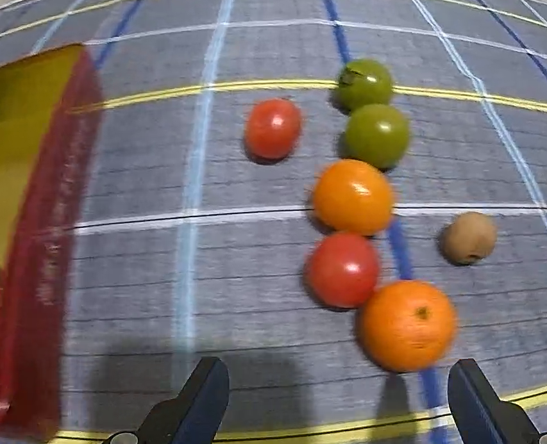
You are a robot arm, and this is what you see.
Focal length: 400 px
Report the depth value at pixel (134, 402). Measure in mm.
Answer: 146 millimetres
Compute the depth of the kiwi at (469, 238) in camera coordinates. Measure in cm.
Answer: 16.8 centimetres
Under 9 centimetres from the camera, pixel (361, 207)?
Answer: no
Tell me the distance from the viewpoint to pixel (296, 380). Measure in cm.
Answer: 15.1 centimetres
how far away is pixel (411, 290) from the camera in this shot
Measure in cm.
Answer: 14.3 centimetres
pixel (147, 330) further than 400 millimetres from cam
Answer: no
